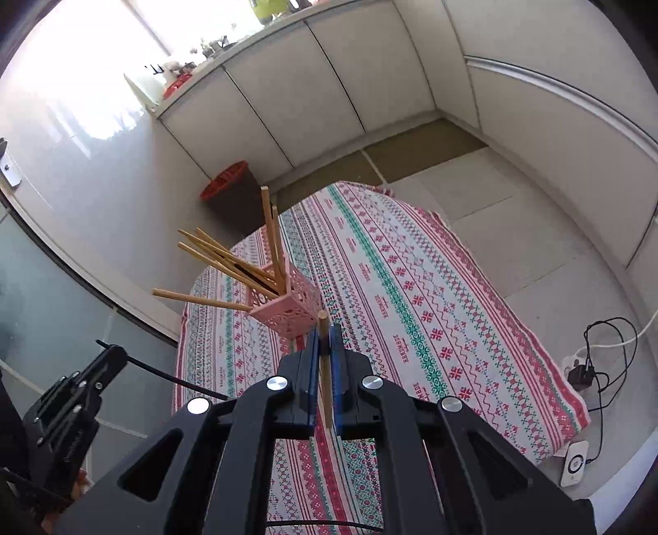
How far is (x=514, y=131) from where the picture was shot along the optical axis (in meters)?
0.53

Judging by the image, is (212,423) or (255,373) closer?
(212,423)

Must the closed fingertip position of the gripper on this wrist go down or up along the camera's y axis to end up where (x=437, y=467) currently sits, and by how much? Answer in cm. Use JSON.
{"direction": "down", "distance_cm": 2.2}

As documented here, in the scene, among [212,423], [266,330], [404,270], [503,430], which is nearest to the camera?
[212,423]

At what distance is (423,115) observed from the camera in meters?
1.02

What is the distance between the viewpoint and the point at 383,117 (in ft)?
3.39

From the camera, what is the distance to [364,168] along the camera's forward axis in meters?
1.06

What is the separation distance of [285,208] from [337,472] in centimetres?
108.5

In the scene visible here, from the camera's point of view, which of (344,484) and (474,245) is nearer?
(344,484)

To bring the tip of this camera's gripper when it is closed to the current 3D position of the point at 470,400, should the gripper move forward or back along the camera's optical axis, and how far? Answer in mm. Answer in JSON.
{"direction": "forward", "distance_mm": 92}

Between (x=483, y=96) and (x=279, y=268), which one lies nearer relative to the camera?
(x=279, y=268)

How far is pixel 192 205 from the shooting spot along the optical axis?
960 mm

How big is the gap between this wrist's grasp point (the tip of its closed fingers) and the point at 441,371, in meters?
0.20

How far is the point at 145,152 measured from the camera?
741 mm

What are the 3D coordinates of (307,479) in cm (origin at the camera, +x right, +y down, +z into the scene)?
(-2.2, 26.3, 24.2)

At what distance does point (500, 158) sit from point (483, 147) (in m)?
0.11

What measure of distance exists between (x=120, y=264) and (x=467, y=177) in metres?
1.15

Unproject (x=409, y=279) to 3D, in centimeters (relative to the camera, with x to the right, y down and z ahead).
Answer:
(12.2, 1.1, 35.2)

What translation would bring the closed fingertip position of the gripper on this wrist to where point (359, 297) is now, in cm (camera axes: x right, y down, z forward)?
(5.1, 0.1, 24.6)

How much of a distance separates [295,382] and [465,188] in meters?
0.87

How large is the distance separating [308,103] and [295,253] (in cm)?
83.7

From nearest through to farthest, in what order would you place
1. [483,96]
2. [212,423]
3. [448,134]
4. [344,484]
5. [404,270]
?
[212,423], [344,484], [404,270], [483,96], [448,134]

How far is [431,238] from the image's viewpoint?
0.37 m

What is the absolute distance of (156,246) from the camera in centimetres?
70.6

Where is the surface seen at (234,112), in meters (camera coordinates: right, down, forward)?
(-0.403, -0.714, 0.919)

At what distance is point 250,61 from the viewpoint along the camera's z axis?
0.75 metres

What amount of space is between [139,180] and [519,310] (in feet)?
3.99
